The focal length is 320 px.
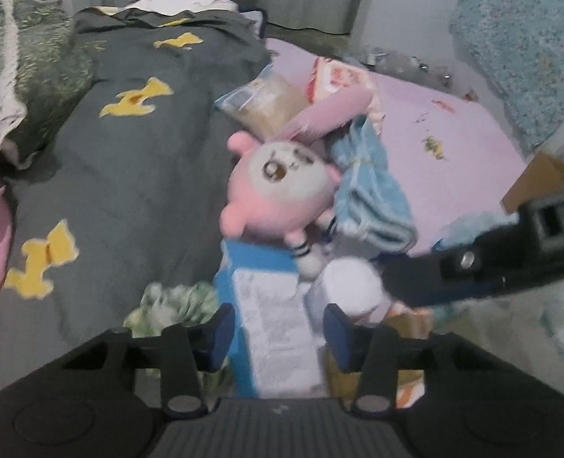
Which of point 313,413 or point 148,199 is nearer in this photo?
point 313,413

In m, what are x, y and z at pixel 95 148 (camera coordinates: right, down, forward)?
(-0.170, -0.075, 0.252)

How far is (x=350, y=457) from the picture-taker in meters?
0.044

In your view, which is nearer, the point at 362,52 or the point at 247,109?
the point at 247,109

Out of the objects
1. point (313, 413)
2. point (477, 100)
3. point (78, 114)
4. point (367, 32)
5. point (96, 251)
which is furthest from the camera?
point (367, 32)

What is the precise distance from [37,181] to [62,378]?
0.954 feet

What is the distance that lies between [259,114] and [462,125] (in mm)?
443

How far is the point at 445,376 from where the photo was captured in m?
0.066

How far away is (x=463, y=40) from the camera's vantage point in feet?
4.699

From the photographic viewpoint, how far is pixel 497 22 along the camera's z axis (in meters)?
1.126

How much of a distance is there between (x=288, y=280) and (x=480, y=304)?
17.1 centimetres

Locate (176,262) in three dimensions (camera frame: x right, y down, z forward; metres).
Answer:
(-0.080, 0.025, 0.234)

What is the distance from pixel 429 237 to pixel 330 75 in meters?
0.276

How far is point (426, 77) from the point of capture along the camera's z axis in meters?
1.574

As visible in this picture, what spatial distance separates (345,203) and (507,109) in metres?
1.516

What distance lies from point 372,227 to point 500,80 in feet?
5.189

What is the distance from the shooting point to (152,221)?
0.231m

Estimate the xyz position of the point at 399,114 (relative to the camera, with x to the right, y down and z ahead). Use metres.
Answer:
(0.206, -0.201, 0.512)

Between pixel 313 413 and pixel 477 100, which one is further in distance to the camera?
pixel 477 100

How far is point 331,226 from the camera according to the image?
280mm

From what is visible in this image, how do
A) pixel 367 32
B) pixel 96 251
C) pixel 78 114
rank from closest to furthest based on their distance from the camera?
pixel 96 251
pixel 78 114
pixel 367 32

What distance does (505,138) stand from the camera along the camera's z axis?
57.7 cm

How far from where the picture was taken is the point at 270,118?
1.133 feet
